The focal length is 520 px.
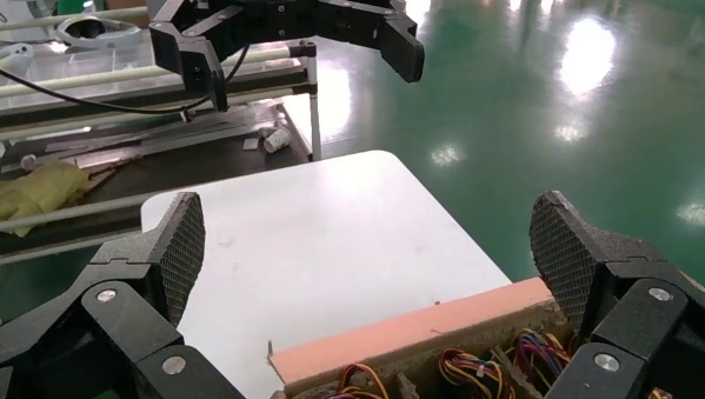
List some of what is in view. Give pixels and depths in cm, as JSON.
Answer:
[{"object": "white table", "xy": [323, 244], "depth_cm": 95.1}]

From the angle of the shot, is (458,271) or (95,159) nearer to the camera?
(458,271)

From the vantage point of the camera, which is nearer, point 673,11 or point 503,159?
point 503,159

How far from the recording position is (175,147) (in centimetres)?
179.7

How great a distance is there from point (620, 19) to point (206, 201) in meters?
4.06

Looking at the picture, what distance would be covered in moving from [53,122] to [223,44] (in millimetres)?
1153

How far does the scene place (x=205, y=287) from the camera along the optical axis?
0.86 metres

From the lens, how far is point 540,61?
3.35m

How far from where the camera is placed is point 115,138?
6.030 feet

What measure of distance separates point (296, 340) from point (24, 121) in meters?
0.93

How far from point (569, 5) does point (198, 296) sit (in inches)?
175.73

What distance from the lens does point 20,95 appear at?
1.22 metres

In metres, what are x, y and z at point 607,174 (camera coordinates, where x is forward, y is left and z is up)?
(2.299, -1.122, 0.111)

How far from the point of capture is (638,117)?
2739 millimetres

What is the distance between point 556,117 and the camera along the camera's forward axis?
2741 millimetres

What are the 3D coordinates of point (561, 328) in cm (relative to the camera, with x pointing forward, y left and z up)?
(47.0, -18.7, -11.5)

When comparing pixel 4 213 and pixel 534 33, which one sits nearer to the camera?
pixel 4 213

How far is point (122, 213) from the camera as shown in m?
1.49
